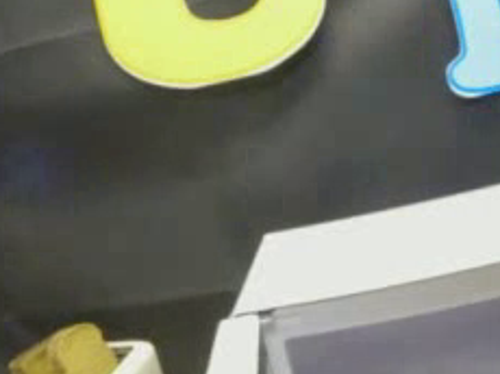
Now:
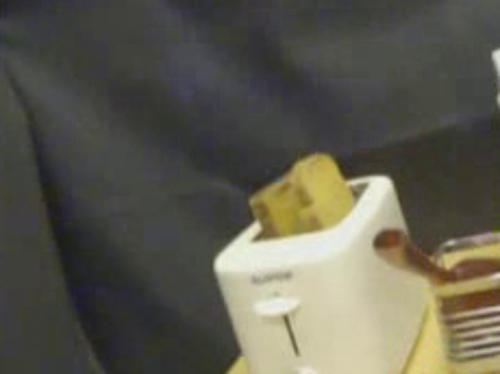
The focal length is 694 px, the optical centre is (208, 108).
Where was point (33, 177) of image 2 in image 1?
out of view
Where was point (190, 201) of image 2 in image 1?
out of view
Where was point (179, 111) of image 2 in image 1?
out of view
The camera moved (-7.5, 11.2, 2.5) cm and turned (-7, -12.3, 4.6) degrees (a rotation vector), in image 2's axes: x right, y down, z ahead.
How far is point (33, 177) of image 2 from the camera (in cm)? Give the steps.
Match in image 1: out of view, so can't triangulate
Depth by eye ≈ 99.0 cm
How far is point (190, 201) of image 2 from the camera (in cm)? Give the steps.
Match in image 1: out of view, so can't triangulate
Depth by eye ≈ 97.7 cm
